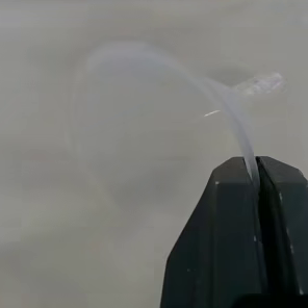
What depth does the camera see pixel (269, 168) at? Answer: 3.2 inches from the camera.
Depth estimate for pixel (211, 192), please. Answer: Close to 2.9 inches.
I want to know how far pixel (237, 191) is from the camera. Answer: 2.8 inches, roughly.
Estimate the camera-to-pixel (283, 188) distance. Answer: Depth: 2.9 inches.
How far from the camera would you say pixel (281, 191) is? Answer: I'd say 2.8 inches.
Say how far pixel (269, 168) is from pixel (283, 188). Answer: Estimated: 0.4 inches.
